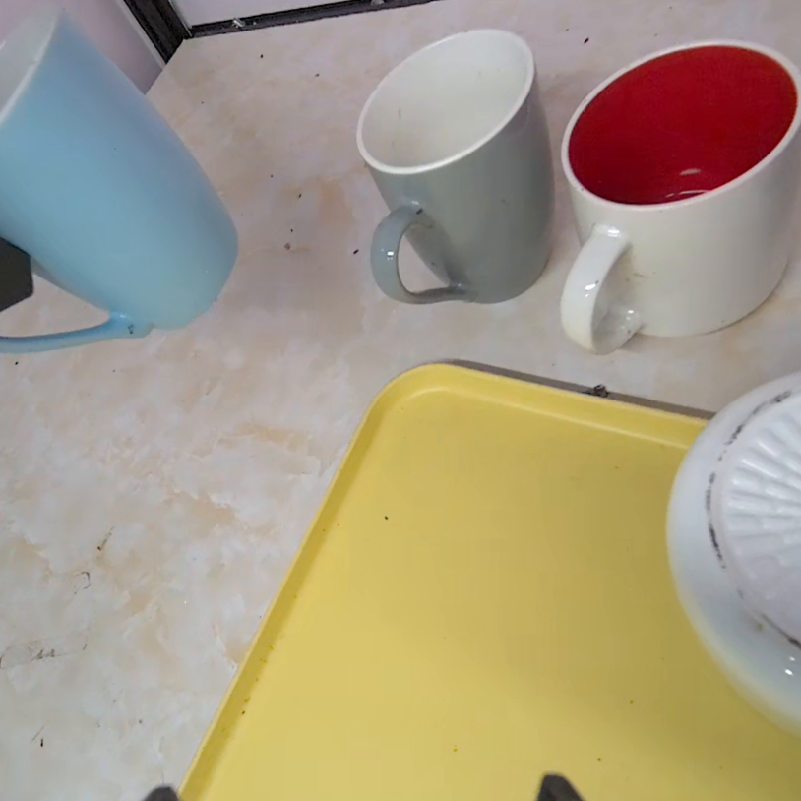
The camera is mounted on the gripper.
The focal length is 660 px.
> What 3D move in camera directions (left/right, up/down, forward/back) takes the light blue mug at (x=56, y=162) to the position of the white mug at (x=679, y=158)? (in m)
Right: 0.245 m / up: 0.029 m / forward: 0.068 m
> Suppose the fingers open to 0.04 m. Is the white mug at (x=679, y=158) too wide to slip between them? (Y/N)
Y
